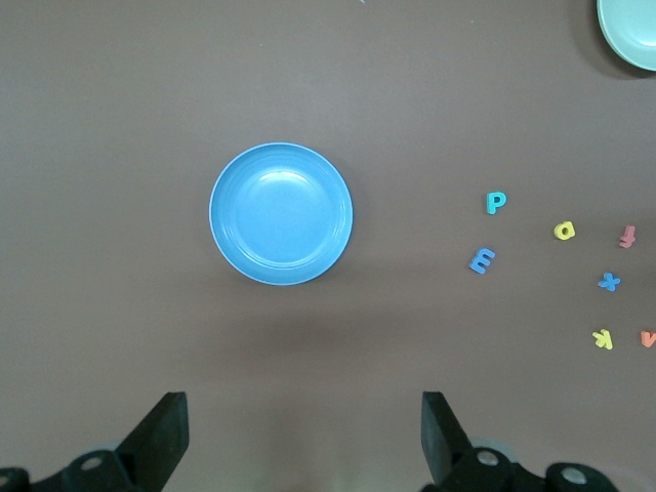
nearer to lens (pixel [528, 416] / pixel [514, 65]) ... pixel [514, 65]
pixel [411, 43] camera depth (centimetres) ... 53.8
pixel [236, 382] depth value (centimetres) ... 61.8
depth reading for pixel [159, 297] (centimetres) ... 59.0
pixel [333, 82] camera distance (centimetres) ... 54.4
